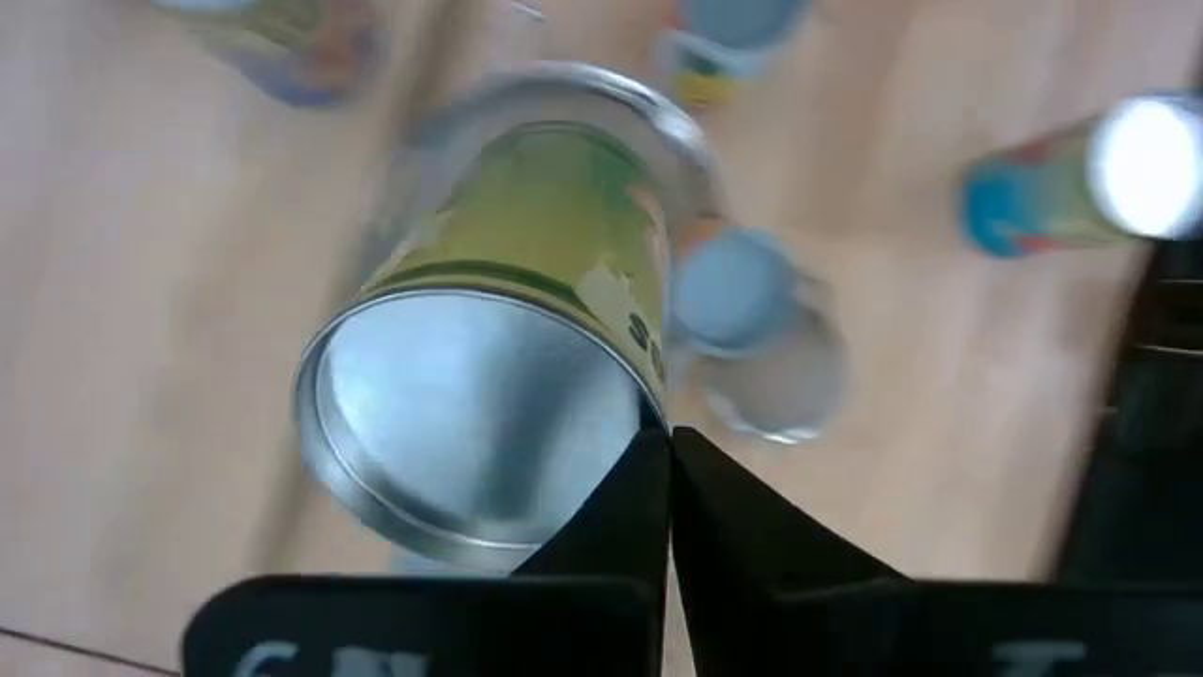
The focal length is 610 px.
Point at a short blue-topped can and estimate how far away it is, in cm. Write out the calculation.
Pixel: (1096, 185)
Edge pixels: (1078, 123), (1091, 245)
Span in pixels = √((1091 − 1078)² + (245 − 123)²) = 123 px
Actual span ≈ 6.0 cm
Distance = focal length × actual span ÷ span in pixels = 610 × 6.0 ÷ 123 = 29.8 cm
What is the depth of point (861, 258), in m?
0.366
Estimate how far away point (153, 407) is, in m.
0.289
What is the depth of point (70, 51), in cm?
28.1
